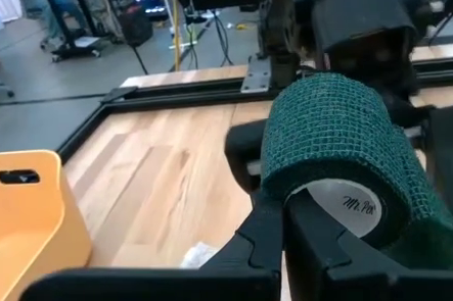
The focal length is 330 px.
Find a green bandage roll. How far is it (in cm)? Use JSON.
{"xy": [337, 153], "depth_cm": 9.7}
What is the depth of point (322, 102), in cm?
11.3
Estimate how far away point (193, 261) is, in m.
0.36
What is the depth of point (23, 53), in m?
4.68
